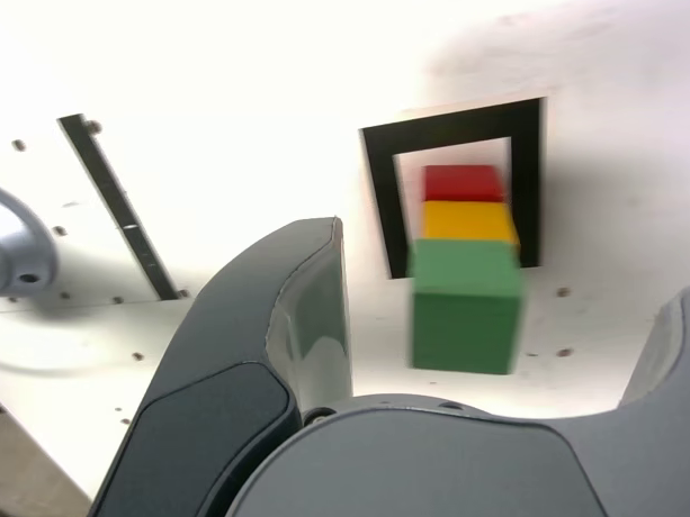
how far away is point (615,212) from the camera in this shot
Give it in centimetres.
25.5 centimetres
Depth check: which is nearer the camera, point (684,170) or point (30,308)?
point (684,170)
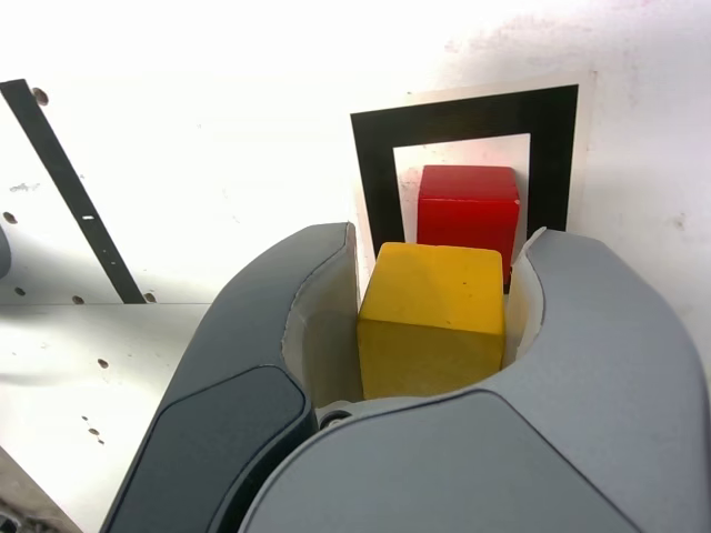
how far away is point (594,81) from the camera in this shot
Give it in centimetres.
17.5 centimetres
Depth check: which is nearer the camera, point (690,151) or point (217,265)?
point (690,151)
